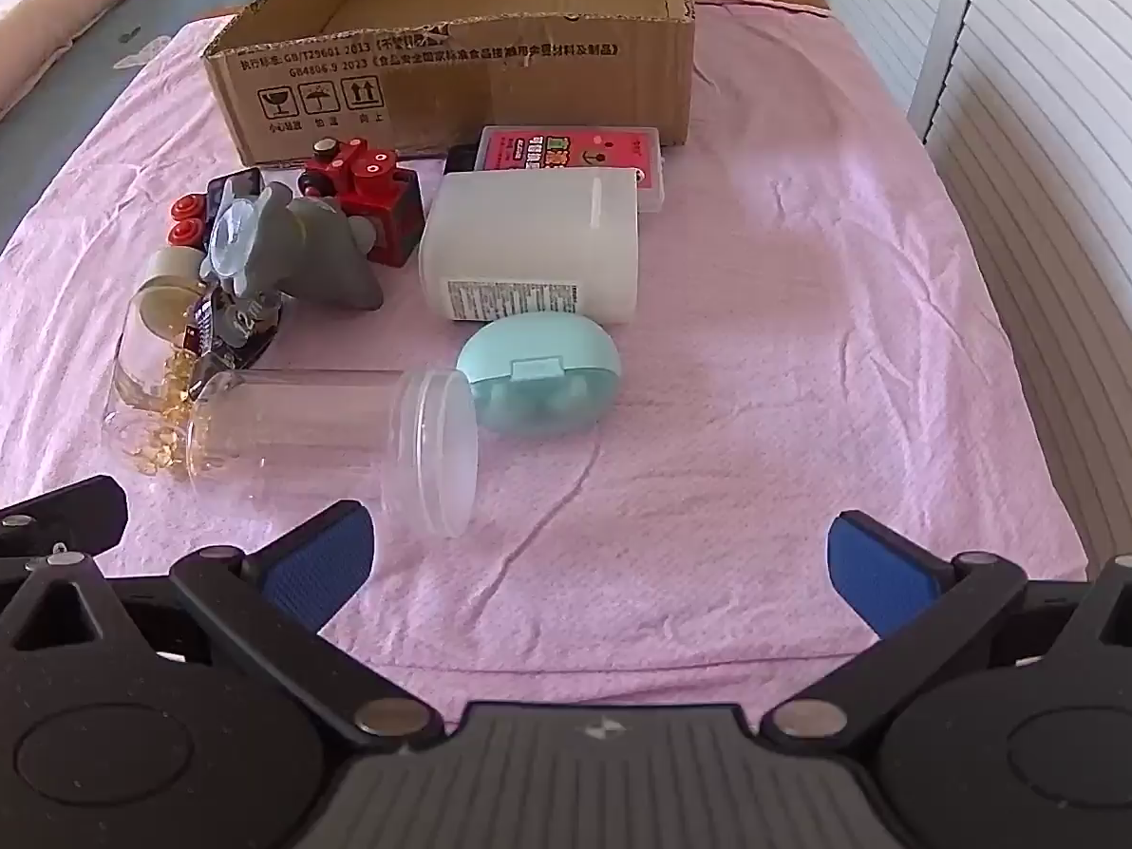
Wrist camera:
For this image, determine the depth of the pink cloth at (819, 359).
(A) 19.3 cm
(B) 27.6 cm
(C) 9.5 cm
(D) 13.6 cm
(B)
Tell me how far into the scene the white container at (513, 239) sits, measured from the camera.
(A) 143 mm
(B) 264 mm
(B)
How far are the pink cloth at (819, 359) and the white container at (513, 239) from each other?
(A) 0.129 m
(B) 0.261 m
(A)
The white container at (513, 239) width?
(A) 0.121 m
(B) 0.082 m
(B)
